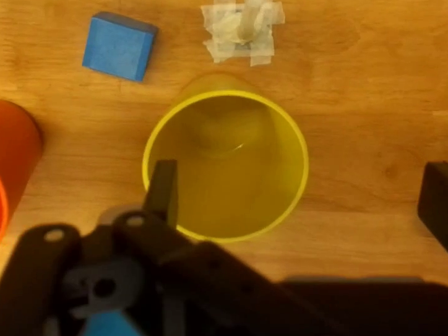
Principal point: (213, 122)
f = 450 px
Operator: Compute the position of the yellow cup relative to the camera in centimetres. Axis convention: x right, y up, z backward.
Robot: [1.3, -1.0, -29.8]
